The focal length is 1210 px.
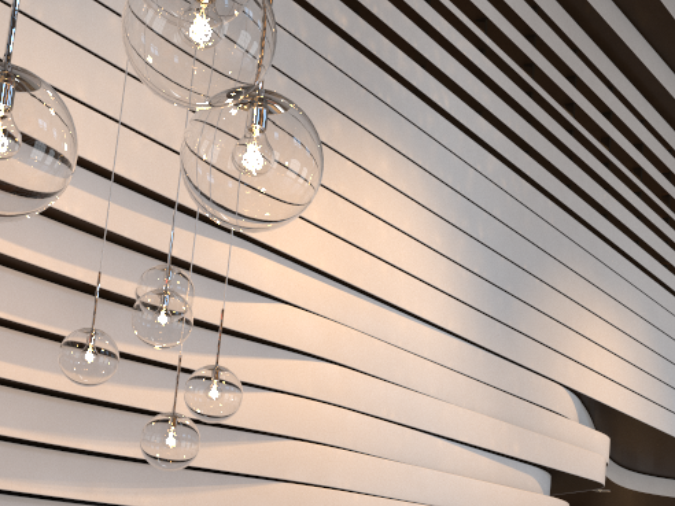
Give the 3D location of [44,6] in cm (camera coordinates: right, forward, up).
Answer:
(-92, 405, 77)

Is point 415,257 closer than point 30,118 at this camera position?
No

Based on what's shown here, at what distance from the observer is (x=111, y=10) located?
4317 millimetres

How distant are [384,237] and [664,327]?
3.81 m

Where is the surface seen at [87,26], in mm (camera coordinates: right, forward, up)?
(-816, 4191, 732)

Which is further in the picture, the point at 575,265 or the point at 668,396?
the point at 668,396

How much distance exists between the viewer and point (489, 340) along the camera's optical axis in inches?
252

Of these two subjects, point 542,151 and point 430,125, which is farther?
point 542,151

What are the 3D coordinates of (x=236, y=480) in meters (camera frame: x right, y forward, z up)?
(-0.41, 4.86, -0.92)

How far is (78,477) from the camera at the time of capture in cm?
453

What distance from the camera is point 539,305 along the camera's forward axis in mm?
6951

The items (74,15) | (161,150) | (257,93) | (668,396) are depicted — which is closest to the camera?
(257,93)

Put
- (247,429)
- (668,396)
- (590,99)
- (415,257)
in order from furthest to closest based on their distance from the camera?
(668,396) → (590,99) → (415,257) → (247,429)

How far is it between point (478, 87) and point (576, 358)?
1.88 meters

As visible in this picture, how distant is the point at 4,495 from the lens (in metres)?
4.41

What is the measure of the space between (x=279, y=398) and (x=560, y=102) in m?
3.54

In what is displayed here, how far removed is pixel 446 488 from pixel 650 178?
3.92 meters

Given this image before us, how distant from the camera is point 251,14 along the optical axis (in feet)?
4.41

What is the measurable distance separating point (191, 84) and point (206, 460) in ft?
11.8

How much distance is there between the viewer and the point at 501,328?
257 inches

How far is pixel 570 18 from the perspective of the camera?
25.1 feet

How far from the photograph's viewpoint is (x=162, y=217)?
448cm

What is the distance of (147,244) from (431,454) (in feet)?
6.73
